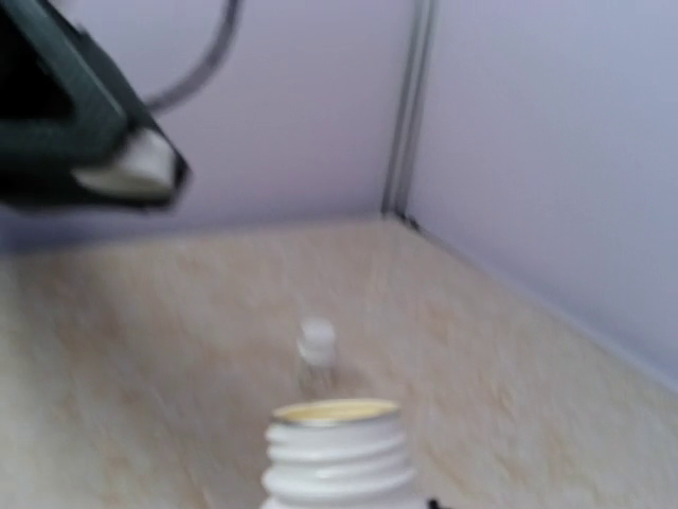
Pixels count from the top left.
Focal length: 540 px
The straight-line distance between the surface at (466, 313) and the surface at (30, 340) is 0.499 m.
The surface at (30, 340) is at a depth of 0.487 m.
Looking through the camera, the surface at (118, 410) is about 0.424 m away.
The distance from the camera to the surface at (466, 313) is 0.666 m.
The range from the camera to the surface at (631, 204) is 0.618 m.
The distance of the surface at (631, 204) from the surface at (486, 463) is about 0.389 m.
